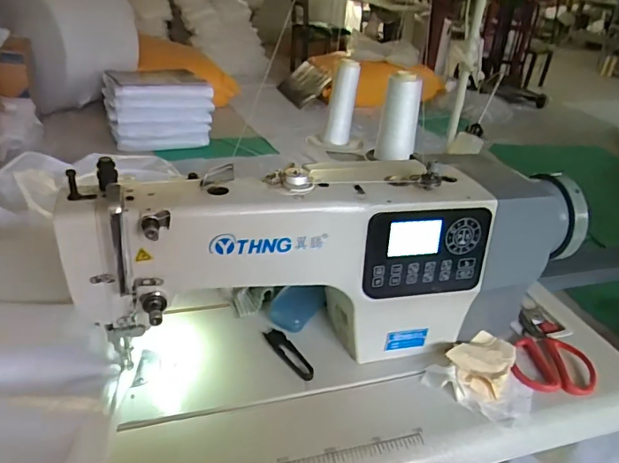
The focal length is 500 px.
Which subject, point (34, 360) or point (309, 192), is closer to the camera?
point (309, 192)

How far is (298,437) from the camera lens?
0.522 m

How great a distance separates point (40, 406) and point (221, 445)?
0.200 meters

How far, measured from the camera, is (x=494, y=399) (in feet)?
1.928

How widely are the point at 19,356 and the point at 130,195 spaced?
10.60 inches

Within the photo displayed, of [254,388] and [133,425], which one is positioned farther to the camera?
[254,388]

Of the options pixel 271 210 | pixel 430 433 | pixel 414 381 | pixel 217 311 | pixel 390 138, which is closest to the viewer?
pixel 271 210

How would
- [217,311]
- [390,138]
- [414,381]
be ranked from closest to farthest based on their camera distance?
1. [414,381]
2. [217,311]
3. [390,138]

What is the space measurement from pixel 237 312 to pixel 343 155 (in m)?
0.472

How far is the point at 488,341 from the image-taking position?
67.0cm

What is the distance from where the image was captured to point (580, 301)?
1983 millimetres

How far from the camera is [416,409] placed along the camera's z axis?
1.876 feet

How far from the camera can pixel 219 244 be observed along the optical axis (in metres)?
0.497

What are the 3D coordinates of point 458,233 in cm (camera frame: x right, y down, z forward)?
(16.9, 0.3, 56.2)

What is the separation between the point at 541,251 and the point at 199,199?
43.2cm

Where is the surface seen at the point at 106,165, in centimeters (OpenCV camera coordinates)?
(-19.8, -6.4, 48.3)

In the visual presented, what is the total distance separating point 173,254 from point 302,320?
243 mm

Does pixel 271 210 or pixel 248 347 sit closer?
pixel 271 210

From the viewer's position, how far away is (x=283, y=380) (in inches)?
23.28

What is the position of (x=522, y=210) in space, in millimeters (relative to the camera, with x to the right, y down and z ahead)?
(267, -26, 622)

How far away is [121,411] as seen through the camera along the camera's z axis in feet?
1.753

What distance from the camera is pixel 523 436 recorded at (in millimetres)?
559

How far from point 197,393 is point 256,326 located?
0.419ft
